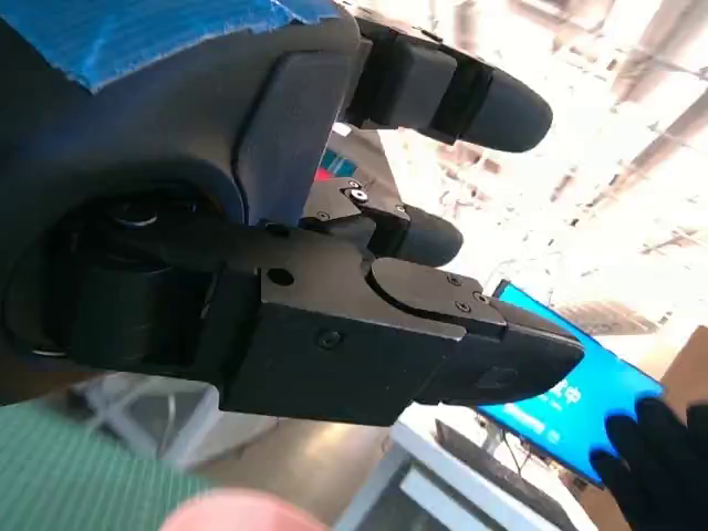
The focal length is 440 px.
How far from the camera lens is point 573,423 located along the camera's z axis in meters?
1.112

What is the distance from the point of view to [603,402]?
1.116 meters

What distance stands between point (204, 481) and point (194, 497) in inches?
1.24

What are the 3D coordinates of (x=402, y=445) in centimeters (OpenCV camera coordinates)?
(11.1, 39.8, 97.1)

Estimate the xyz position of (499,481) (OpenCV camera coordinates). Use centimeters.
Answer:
(33.9, 49.4, 99.5)

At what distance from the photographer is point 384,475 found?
38.30 inches

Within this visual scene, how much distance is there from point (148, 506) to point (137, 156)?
1.348 ft

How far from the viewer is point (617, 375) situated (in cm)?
112.4

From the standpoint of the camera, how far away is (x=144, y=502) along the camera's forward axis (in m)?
0.368

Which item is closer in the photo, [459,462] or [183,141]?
[183,141]

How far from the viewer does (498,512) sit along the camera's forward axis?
90.6cm

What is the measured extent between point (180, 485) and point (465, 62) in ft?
1.477

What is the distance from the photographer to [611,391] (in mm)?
1120

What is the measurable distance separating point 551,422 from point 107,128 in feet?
4.147

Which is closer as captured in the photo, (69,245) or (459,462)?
(69,245)

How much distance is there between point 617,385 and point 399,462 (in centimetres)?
61.9

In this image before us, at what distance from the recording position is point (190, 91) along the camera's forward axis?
0.186 feet

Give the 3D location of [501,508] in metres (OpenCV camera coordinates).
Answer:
(0.314, 0.506, 0.906)

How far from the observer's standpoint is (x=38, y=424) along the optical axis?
0.370 metres

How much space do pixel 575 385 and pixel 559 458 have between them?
191mm
